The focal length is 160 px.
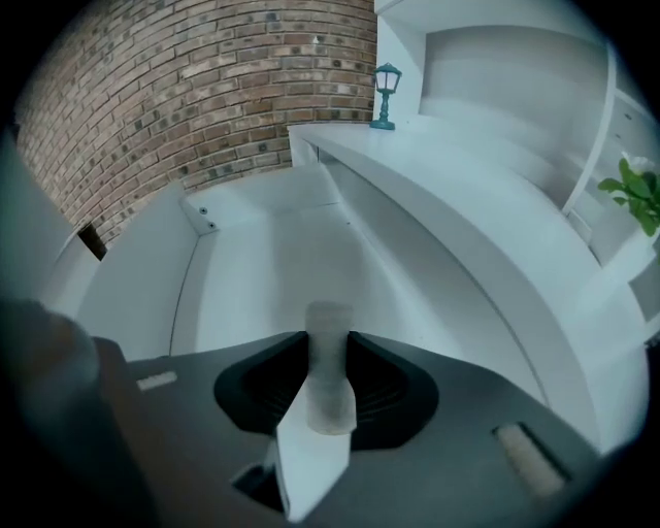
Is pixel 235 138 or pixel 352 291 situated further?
pixel 235 138

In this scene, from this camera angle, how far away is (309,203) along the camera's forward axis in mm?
279

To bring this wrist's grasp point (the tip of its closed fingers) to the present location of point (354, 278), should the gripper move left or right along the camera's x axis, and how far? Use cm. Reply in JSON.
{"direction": "right", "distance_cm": 3.5}

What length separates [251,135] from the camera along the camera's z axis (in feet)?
1.709

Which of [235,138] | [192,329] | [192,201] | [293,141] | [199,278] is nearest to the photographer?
[192,329]

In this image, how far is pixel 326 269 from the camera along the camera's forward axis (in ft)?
0.628

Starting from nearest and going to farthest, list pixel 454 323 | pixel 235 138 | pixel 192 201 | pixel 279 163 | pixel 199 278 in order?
pixel 454 323 < pixel 199 278 < pixel 192 201 < pixel 235 138 < pixel 279 163

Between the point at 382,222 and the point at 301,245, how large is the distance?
0.114 meters

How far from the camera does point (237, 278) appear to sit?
0.599 ft

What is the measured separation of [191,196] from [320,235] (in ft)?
0.764

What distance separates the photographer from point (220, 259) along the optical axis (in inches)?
8.05

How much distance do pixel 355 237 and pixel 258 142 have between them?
68.3 centimetres

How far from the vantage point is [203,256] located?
0.209 metres

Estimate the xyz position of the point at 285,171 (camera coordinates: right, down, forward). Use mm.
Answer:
(-77, -148, 237)

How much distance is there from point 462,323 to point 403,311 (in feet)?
0.205

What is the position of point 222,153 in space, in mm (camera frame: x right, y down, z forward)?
(-478, -469, 524)

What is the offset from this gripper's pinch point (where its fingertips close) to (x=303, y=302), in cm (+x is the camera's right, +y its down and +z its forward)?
(-2.2, -0.6, 5.6)

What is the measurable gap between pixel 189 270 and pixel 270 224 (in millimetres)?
153

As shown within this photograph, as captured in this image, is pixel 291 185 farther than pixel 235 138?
No

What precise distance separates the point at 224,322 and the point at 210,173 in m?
0.767

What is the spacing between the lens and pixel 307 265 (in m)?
0.196

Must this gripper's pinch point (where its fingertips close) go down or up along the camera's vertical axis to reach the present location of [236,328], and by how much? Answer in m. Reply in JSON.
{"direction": "down", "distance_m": 0.020}

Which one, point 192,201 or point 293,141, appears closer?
point 192,201

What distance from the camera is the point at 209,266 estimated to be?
7.72 inches

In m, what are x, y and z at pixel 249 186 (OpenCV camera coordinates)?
(-0.137, -0.123, 0.230)

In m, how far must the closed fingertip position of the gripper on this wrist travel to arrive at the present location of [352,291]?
0.072

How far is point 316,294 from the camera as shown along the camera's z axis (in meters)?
0.169
